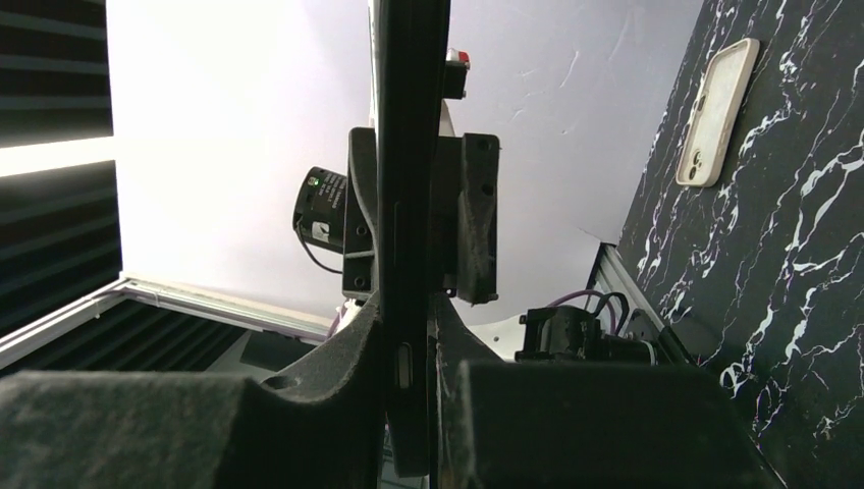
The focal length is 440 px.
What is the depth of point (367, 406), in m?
0.083
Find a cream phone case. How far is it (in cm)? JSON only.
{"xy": [712, 114], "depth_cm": 48.7}
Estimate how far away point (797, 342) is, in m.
0.306
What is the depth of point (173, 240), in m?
0.879
